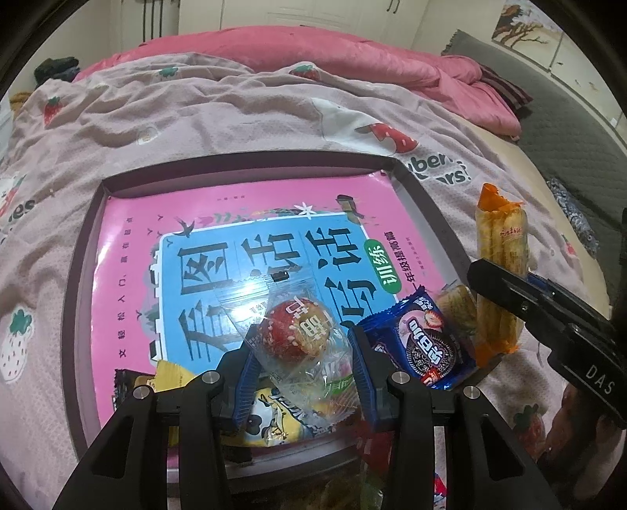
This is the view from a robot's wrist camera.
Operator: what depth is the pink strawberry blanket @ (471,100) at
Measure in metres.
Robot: Looks like 0.676 metres.
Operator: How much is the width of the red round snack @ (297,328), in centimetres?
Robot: Roughly 3.0 centimetres.
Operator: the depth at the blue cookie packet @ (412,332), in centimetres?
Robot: Looks like 13.6 centimetres.
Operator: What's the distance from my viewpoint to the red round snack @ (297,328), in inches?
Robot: The red round snack @ (297,328) sits about 3.8 inches away.
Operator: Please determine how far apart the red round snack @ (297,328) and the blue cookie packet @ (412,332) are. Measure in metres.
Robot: 0.081 metres or so.
